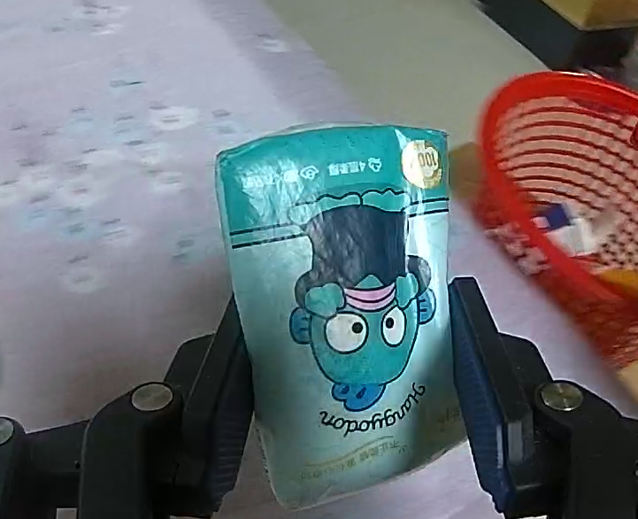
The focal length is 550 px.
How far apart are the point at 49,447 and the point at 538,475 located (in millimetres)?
74

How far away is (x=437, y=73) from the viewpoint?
5.581 ft

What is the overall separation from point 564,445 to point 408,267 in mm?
44

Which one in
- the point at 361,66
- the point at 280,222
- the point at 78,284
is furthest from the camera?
the point at 361,66

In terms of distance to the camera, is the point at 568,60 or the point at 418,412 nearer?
the point at 418,412

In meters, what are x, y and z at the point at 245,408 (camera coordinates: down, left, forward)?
(0.028, 0.014, 0.098)

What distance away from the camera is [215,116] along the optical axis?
1.031 ft

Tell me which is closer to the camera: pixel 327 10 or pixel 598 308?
pixel 598 308

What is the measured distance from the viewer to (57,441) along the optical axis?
0.08m

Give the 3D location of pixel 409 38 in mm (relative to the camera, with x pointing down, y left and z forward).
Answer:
(-781, -320, 1807)

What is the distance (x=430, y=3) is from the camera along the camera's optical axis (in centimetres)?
200.4

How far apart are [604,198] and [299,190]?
37.7 cm

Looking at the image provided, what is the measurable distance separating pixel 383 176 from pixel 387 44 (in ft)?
5.98

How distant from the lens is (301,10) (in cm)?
184.2

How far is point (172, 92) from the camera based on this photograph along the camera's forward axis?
324mm

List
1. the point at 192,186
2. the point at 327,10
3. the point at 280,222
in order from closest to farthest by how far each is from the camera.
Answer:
1. the point at 280,222
2. the point at 192,186
3. the point at 327,10

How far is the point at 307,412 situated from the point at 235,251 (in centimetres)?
3.3

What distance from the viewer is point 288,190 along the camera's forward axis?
99 millimetres

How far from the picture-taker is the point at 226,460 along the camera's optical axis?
0.273ft

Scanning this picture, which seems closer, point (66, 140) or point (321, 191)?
point (321, 191)

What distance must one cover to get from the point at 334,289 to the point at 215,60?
0.29 m

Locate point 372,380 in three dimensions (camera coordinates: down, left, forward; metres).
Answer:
(0.023, -0.010, 0.102)

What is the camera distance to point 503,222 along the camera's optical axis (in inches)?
10.47
